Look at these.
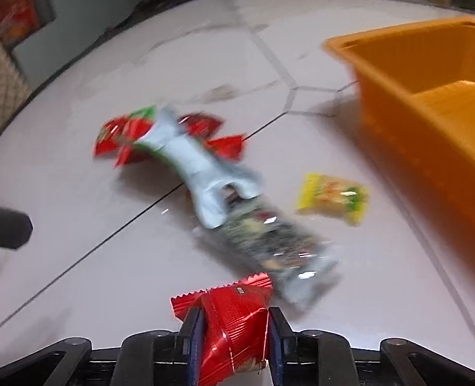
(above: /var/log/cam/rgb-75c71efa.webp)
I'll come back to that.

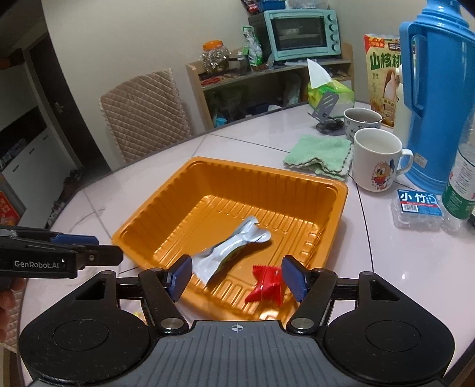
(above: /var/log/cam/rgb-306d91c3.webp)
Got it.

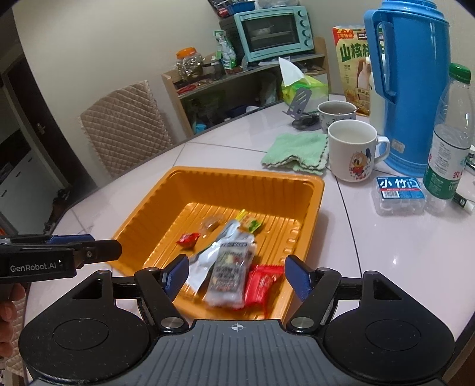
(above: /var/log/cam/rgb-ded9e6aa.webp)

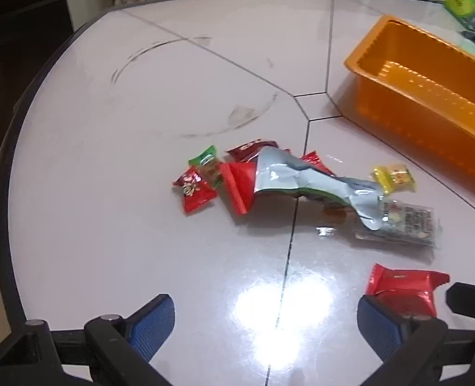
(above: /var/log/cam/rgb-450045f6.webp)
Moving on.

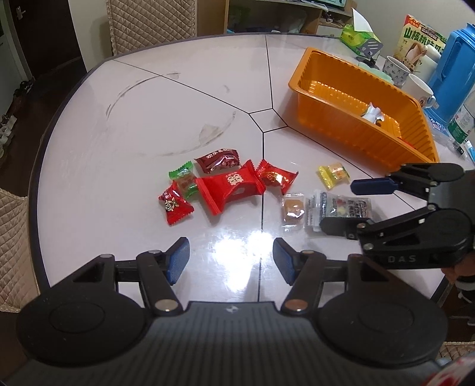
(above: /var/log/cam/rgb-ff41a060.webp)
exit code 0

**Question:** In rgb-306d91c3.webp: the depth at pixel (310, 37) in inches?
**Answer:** 36.1 inches

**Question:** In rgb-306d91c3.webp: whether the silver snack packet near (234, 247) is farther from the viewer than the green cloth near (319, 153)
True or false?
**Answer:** false

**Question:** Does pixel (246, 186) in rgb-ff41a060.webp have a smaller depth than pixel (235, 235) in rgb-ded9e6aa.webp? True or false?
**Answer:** true

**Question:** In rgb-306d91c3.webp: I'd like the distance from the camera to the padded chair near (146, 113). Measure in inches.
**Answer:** 40.6 inches

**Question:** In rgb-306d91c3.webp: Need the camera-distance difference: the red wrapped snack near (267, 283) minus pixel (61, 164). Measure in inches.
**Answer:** -79.1 inches

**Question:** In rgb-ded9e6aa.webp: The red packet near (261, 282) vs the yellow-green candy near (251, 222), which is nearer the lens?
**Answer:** the red packet

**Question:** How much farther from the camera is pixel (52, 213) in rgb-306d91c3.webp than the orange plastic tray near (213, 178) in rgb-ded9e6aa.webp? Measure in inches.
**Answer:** 58.8 inches

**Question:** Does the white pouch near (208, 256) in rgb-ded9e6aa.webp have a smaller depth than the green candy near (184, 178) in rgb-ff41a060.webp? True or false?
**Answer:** false

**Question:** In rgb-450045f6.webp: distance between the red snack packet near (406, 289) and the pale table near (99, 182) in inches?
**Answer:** 11.4 inches

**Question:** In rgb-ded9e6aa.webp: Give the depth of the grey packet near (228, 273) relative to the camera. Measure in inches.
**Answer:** 9.5 inches

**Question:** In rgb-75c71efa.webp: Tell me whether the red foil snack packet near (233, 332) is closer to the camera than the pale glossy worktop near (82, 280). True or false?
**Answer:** true

